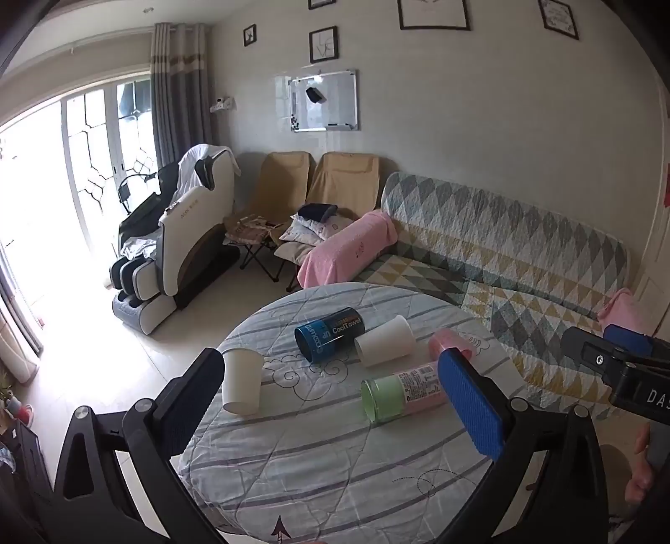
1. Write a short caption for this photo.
A gripper reaches over a round table scattered with cups and containers in a bright living room.
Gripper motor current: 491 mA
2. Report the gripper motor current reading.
The gripper motor current is 491 mA.
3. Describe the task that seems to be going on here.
A gripper seems to be about to pick up or sort the cups and containers on the table.
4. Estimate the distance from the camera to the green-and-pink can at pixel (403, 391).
About 30.3 cm
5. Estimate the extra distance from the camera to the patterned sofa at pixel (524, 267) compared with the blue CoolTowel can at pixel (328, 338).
About 63.9 cm
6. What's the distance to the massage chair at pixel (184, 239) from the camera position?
About 150.3 cm
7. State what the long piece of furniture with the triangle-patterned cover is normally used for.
Sitting or lounging
